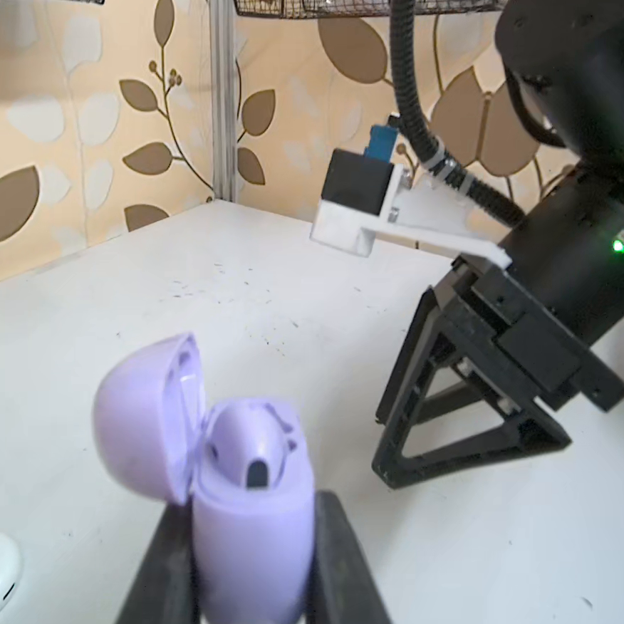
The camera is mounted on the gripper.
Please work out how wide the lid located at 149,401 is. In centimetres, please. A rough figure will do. The lid located at 149,401: about 2 centimetres.
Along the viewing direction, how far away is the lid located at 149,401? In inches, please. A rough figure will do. Depth: 3 inches.
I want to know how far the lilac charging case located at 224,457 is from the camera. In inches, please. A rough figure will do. 3 inches from the camera.
